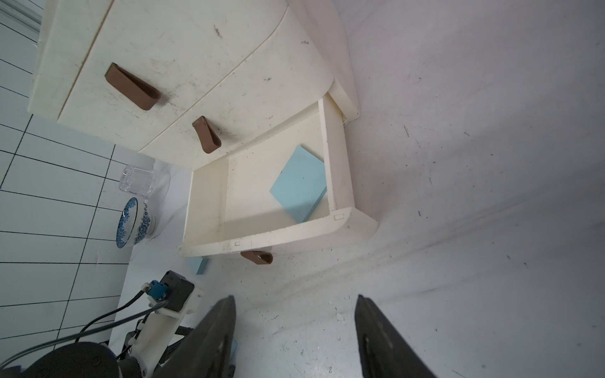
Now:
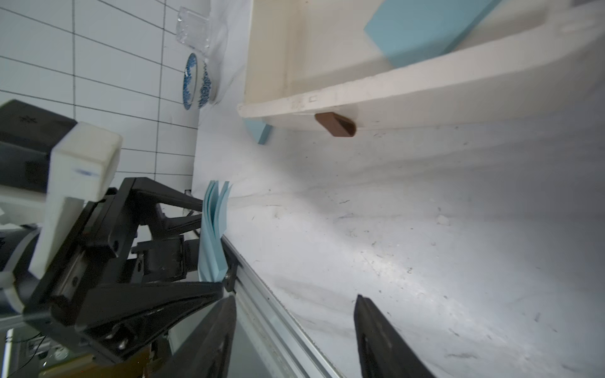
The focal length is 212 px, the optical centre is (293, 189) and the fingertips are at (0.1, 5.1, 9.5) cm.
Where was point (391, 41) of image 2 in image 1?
[285, 200]
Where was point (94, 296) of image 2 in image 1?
out of view
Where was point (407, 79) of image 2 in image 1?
[286, 235]
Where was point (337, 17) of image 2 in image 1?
[254, 182]
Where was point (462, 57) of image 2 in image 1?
[307, 225]
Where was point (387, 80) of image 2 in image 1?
[277, 234]
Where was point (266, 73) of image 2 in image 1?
[203, 218]
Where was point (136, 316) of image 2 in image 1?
out of view
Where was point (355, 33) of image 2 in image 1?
[266, 192]
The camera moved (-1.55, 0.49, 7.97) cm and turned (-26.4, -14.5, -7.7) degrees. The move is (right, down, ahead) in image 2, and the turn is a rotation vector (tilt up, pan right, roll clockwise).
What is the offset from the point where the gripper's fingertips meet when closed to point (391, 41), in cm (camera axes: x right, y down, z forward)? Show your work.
In image 1: (285, 200)
Lens distortion: small, but non-square pixels can throw off triangulation
Depth by eye ≈ 17.8 cm
Right of the camera ≈ 8.2 cm
Down from the camera ≈ -11.6 cm
Offset = (right, down, depth) - fingertips = (8.2, -11.6, 17.8) - (0.1, 5.1, 9.5) = (8.1, -16.7, 8.3) cm
Would closing now pinch that exact spot? no
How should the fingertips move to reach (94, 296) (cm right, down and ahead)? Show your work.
In image 1: out of view, so can't triangulate
Depth by eye ≈ 11.9 cm
Right of the camera ≈ -11.3 cm
Down from the camera ≈ 5.6 cm
Offset = (right, down, depth) - fingertips = (-11.3, 5.6, 11.9) - (0.1, 5.1, 9.5) = (-11.4, 0.5, 2.4) cm
Would closing now pinch that exact spot? no
